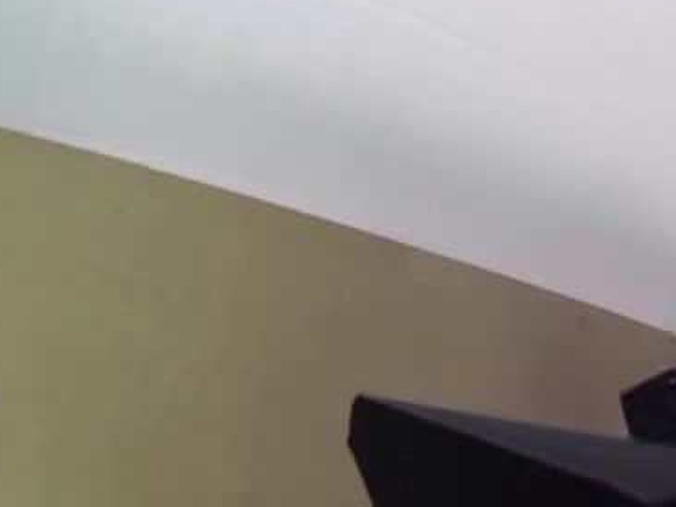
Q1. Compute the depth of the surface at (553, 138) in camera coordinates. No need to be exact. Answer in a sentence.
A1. The surface at (553, 138) sits about 67 cm away.

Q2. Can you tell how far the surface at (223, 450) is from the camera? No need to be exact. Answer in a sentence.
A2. That's 44 cm.

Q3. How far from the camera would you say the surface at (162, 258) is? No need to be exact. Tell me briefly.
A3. 52 cm or so.

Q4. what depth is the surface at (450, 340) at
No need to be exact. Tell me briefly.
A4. About 64 cm from the camera.

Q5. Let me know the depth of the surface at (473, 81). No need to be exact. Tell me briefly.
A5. Depth: 60 cm.

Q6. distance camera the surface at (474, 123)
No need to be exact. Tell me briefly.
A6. 64 cm or so.

